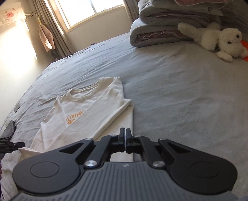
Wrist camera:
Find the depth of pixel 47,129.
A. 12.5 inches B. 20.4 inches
A
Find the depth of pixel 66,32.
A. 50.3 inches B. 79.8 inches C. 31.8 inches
B
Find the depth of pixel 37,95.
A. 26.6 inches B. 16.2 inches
A
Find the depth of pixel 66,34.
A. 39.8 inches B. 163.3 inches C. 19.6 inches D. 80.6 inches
D
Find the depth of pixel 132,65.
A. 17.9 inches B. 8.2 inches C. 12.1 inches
A
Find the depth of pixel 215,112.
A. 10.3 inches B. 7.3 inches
B
